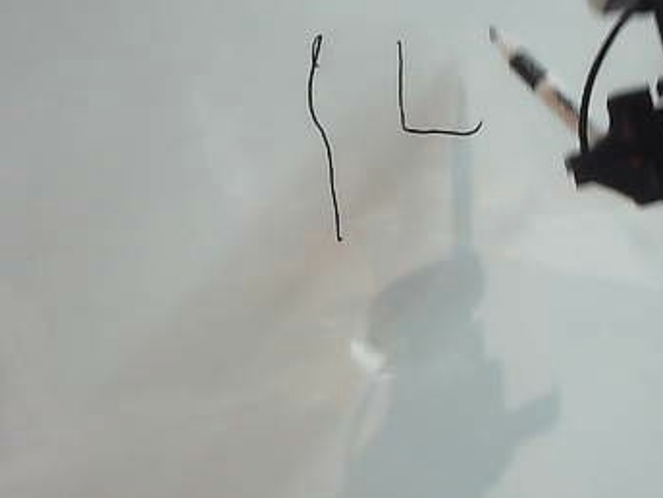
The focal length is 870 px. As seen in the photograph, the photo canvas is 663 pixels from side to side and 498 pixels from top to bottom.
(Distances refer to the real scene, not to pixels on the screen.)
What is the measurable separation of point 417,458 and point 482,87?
10.21 inches

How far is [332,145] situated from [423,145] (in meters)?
0.064

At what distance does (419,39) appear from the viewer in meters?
0.568

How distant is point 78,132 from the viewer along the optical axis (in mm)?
503

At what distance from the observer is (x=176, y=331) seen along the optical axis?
53.5 cm

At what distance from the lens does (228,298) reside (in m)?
0.544

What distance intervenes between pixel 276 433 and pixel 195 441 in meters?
0.052

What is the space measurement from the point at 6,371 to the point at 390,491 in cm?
25.9

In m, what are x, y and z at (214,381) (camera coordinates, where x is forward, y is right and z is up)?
(0.546, -0.072, -0.082)

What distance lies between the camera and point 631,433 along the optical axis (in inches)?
26.40

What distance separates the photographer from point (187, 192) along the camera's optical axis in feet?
1.731

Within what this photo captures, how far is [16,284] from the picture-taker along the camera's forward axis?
1.644 feet

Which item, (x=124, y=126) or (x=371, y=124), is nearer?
(x=124, y=126)

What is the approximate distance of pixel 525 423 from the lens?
0.633 m

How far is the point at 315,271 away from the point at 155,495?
16.8cm

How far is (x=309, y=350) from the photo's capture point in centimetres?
56.6

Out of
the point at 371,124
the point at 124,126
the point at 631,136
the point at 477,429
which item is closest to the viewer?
the point at 631,136

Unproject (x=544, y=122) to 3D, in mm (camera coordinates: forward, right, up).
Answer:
(610, 150, 89)

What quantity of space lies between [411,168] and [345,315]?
106mm

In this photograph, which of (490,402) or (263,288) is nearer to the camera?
(263,288)

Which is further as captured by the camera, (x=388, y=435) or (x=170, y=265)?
(x=388, y=435)

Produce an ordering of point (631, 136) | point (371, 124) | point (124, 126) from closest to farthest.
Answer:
point (631, 136) → point (124, 126) → point (371, 124)

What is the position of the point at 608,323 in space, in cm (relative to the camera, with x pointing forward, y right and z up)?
(65.0, 21.1, -5.6)
